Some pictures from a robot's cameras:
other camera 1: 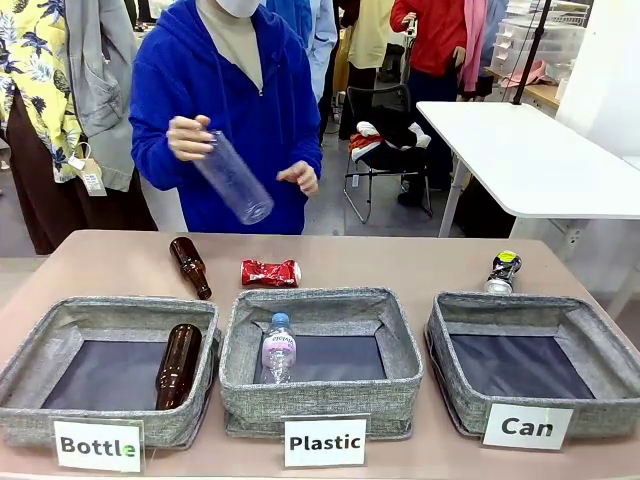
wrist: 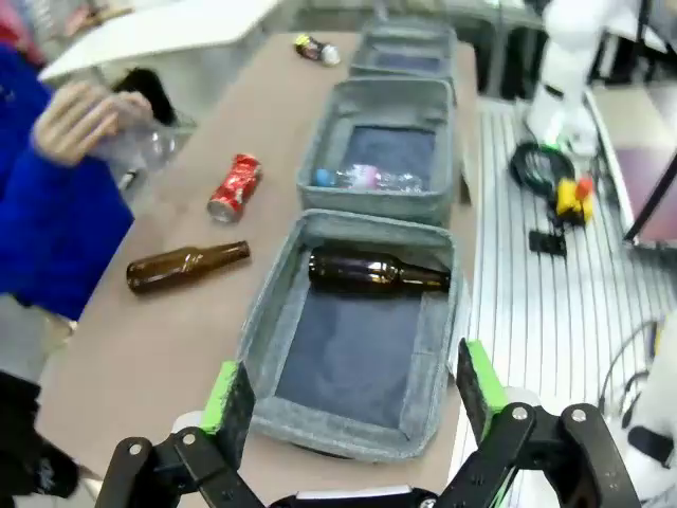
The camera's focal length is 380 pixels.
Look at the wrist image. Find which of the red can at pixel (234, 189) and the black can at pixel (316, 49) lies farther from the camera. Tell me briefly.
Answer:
The black can is deeper.
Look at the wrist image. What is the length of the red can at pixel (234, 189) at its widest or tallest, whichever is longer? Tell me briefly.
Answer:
128 mm, roughly.
